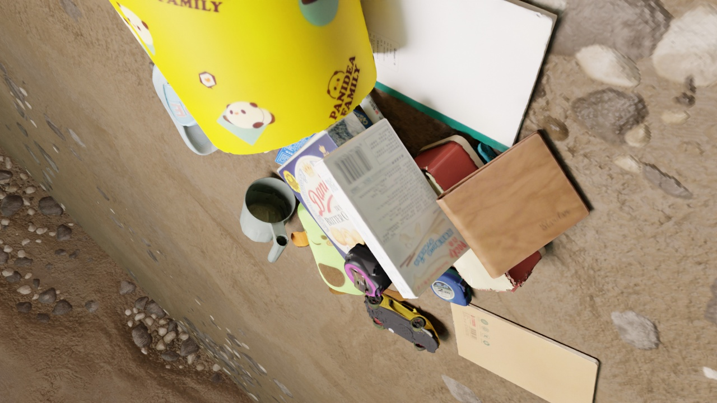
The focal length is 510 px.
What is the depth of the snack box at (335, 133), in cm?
66.3
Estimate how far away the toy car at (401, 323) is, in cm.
85.1
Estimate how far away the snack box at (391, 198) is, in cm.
49.5
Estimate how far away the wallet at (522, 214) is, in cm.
49.1
